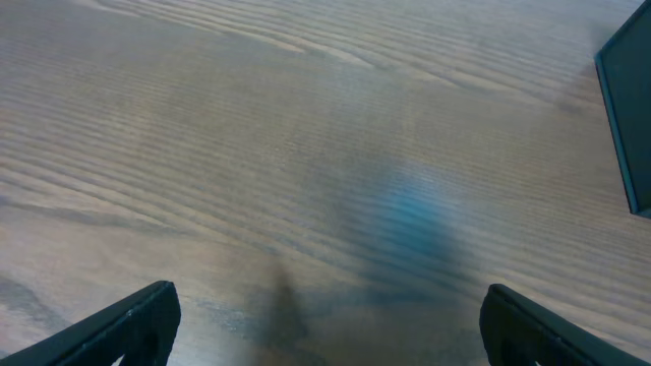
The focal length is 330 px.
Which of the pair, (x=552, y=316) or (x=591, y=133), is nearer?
(x=552, y=316)

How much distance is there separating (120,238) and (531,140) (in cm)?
29.3

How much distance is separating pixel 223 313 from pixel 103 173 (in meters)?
0.123

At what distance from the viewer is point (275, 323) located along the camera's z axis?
173mm

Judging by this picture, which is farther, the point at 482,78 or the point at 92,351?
the point at 482,78

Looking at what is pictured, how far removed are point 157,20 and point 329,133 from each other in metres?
0.199

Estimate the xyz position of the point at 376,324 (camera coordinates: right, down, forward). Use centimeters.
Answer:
(2.6, 7.6, 17.6)

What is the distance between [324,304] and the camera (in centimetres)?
18.0

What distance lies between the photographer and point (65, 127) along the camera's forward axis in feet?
0.749

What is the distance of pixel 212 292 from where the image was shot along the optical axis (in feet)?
0.587

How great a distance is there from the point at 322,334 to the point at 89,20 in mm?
329

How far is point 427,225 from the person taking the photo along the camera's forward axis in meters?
0.210

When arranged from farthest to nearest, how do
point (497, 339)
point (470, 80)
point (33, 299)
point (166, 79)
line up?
point (470, 80) > point (166, 79) > point (33, 299) > point (497, 339)

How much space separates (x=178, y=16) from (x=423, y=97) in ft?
0.768

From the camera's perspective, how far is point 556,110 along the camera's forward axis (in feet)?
0.899

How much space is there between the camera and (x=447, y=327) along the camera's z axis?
7.01 inches

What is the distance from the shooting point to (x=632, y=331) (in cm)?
18.4

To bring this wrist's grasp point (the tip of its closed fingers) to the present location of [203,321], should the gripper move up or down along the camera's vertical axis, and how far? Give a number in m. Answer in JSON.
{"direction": "down", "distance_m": 0.038}

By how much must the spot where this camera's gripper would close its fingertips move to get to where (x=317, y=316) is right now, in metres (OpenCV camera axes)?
(-0.004, 0.038, 0.081)

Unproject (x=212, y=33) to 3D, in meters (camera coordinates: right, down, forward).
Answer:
(-0.103, -0.135, 0.294)

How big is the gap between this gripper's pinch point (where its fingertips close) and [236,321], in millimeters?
98

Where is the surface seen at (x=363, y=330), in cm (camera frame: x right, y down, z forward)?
(1.9, 7.8, 17.4)

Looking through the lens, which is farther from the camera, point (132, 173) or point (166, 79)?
point (166, 79)

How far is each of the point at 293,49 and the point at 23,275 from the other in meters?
0.242

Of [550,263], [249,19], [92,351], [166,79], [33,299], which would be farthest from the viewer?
[249,19]

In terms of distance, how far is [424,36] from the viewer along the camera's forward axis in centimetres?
31.4

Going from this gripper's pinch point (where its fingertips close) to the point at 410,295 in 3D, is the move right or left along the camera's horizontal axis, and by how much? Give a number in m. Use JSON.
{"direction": "right", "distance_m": 0.048}
